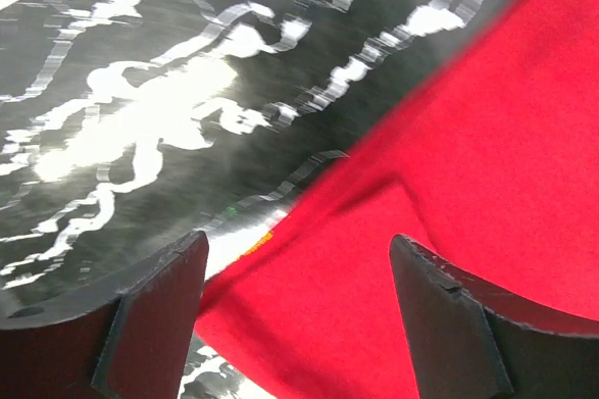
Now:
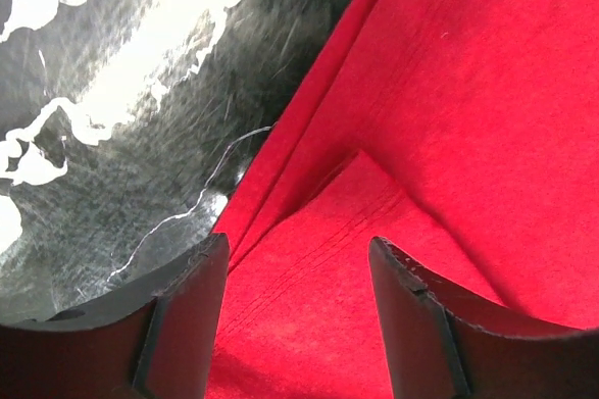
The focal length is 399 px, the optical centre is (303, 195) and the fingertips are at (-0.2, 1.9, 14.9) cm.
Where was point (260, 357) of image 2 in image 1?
[283, 325]
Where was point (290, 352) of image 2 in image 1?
[306, 327]
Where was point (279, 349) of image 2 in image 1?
[298, 322]
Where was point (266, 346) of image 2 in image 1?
[290, 316]
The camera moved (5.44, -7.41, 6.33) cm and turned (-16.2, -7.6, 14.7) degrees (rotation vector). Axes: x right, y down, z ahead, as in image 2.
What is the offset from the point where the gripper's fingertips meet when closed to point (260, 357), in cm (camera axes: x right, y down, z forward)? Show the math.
In image 1: (283, 325)
Lens distortion: small
With the camera's turn undone = (283, 325) rotated by (16.2, 7.6, -14.7) degrees = (354, 203)
Shift in y = 203 - 357 = -154 px
Pixels from centre = 203 - 195 = 8 px
Depth = (focal length * move down - pixels from centre * move ahead) / shift = (399 * (-7.41) - 8 * 6.33) / (-154) = (-2956.59 - 50.64) / (-154) = -3007.23 / (-154) = 19.5 cm
Right of the camera = (x - centre x) * depth / focal length = (260 - 303) * 19.5 / 399 = -2.1 cm
Down from the camera = (y - centre y) * depth / focal length = (357 - 195) * 19.5 / 399 = 7.9 cm
From the fingertips = (right, down, depth) - fingertips = (-2.1, 7.9, 19.5) - (-0.2, 1.9, 14.9) = (-1.9, 6.0, 4.6) cm
Would the fingertips close on that exact spot? no
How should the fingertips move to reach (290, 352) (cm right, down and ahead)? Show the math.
In image 1: (306, 327)
Lens distortion: small
With the camera's turn undone = (306, 327) rotated by (16.2, 7.6, -14.7) degrees = (376, 200)
Shift in y = 200 - 352 = -152 px
Pixels from centre = 200 - 195 = 5 px
Depth = (focal length * move down - pixels from centre * move ahead) / shift = (399 * (-7.41) - 5 * 6.33) / (-152) = (-2956.59 - 31.65) / (-152) = -2988.24 / (-152) = 19.7 cm
Right of the camera = (x - centre x) * depth / focal length = (290 - 303) * 19.7 / 399 = -0.6 cm
Down from the camera = (y - centre y) * depth / focal length = (352 - 195) * 19.7 / 399 = 7.8 cm
From the fingertips = (right, down, depth) - fingertips = (-0.6, 7.8, 19.7) - (-0.2, 1.9, 14.9) = (-0.4, 5.9, 4.8) cm
Would the fingertips close on that exact spot? no
